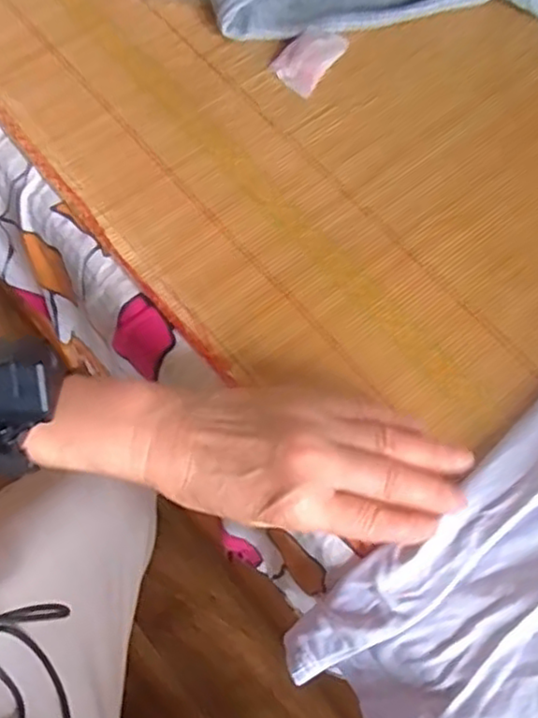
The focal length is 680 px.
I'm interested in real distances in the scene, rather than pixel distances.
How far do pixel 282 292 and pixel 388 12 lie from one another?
0.841ft

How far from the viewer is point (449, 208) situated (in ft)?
1.545

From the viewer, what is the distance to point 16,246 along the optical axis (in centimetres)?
53.1

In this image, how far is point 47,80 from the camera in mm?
501

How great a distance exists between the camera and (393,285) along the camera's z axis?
439mm

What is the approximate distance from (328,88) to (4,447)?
0.351 meters

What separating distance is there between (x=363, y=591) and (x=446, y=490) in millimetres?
71

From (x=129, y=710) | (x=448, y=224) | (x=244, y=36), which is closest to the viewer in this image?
(x=448, y=224)

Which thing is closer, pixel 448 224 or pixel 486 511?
pixel 486 511

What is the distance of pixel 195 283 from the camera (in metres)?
0.433

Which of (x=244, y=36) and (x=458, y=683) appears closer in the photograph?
(x=458, y=683)

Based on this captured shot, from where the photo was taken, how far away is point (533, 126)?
507mm

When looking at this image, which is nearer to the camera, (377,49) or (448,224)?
(448,224)

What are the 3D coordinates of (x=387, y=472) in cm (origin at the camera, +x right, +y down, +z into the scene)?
(5.7, 5.6, 32.8)

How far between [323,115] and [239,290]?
0.515ft

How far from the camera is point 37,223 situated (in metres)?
0.473

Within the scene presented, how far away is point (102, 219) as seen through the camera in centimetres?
44.9

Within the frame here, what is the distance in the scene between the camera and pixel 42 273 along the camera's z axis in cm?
50.8

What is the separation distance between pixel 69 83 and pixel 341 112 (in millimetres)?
192

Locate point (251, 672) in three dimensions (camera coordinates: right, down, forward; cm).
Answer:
(-1.9, 33.5, 69.8)

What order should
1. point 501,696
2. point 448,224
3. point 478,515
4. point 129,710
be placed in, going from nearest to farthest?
point 501,696, point 478,515, point 448,224, point 129,710

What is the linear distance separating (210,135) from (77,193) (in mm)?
100

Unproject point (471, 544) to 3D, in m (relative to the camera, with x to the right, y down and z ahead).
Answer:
(0.107, 0.099, 0.357)
